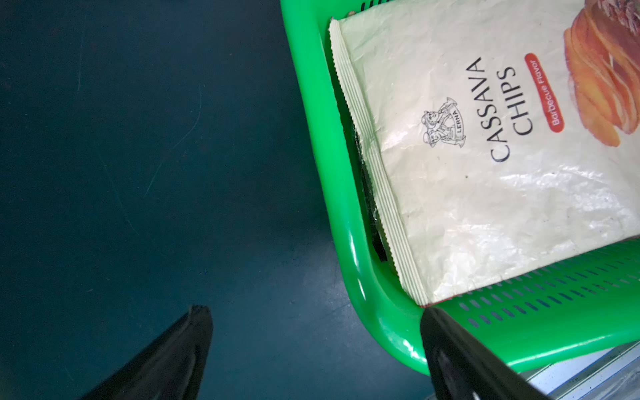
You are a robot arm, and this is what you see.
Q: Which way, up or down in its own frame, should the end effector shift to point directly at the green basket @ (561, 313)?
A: down
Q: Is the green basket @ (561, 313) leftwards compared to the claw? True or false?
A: false
